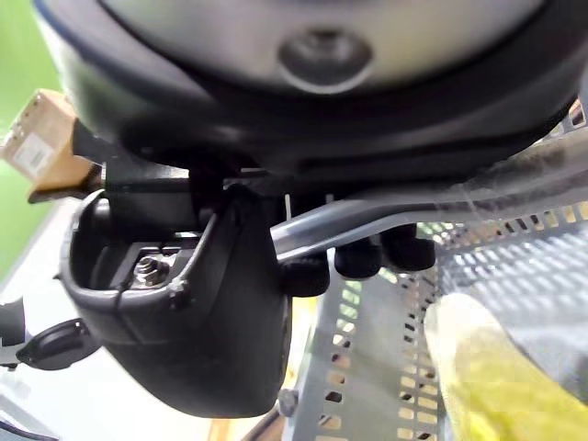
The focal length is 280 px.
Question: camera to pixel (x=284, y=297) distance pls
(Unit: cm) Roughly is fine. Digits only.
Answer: 10

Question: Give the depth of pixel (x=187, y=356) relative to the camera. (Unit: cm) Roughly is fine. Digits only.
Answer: 7

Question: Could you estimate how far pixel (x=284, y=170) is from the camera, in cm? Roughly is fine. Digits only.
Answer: 7

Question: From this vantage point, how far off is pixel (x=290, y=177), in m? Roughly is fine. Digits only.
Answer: 0.07

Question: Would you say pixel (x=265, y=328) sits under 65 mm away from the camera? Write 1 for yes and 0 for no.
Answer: 0

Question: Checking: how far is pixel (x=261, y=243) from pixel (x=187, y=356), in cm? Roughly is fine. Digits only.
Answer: 3

